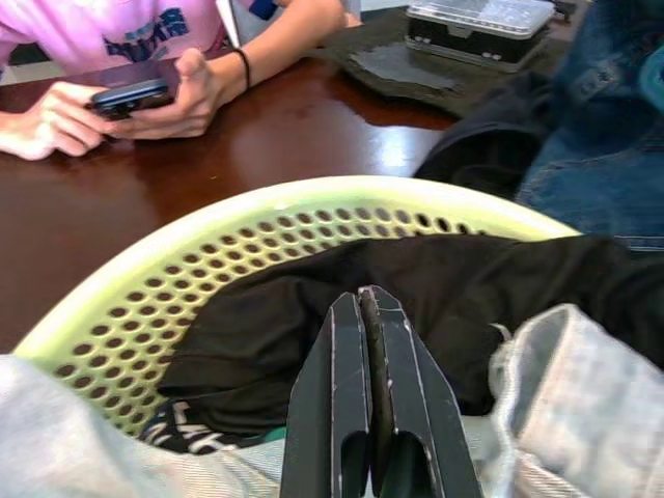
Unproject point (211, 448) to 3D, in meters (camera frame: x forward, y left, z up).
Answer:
(0.190, 0.057, -0.093)

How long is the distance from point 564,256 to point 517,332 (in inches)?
2.07

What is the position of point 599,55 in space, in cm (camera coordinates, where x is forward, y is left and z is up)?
(28.4, -18.4, 13.2)

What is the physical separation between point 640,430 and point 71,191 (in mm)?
495

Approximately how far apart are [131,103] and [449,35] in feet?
1.229

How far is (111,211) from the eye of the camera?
0.404m

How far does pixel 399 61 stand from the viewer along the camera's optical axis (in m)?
0.519

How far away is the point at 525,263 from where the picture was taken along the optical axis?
8.26 inches

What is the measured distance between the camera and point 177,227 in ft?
0.806

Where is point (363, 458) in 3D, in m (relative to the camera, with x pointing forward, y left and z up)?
(0.067, -0.005, -0.034)

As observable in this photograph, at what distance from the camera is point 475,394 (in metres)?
0.182

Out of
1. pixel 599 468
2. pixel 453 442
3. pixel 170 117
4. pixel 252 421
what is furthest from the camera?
pixel 170 117

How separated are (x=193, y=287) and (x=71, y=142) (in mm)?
324

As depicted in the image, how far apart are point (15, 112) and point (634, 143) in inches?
27.86

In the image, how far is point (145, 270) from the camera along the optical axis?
231 mm

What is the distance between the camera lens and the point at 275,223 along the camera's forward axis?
26.2cm

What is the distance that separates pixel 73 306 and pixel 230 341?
81mm

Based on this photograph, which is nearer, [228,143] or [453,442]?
[453,442]

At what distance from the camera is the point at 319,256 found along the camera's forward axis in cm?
24.7

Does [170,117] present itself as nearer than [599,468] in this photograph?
No

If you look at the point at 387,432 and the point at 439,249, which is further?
the point at 439,249

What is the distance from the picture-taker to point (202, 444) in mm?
196

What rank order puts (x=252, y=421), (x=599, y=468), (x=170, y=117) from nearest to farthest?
(x=599, y=468) → (x=252, y=421) → (x=170, y=117)
